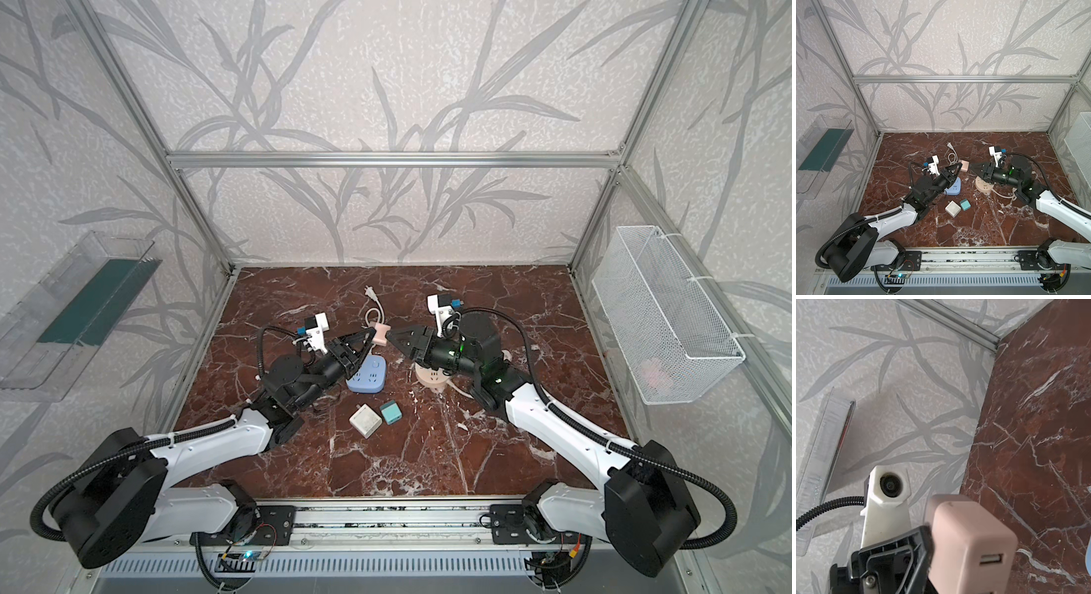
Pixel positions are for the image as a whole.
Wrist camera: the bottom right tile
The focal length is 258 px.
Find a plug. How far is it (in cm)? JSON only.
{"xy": [965, 557], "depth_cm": 10.3}
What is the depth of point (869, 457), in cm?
70.2
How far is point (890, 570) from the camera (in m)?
0.18
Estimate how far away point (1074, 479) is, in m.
0.37
